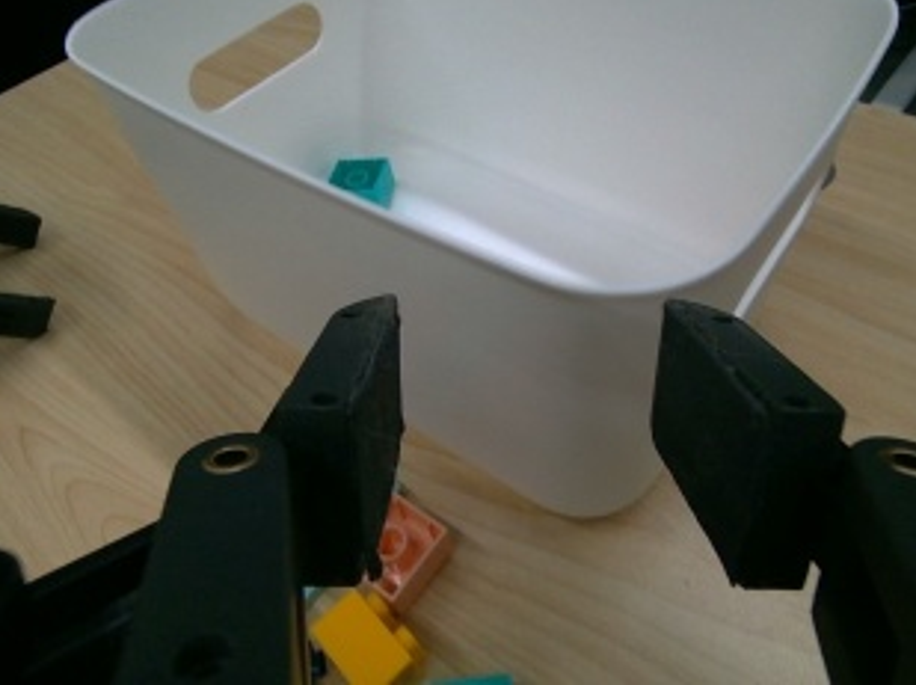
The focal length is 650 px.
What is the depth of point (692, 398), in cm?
8.9
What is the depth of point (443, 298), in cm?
17.3
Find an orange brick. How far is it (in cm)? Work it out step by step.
Location: (404, 541)
Edges: (381, 587), (430, 513)
Size in pixels = sqrt((430 - 381)^2 + (587 - 513)^2) = 89 px
Actual size ≈ 3.1 cm
Depth = focal length * actual size / size in pixels = 650 * 3.1 / 89 = 22.6 cm
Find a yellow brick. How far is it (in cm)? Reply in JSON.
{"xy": [360, 639], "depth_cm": 20.8}
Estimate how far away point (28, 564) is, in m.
0.27
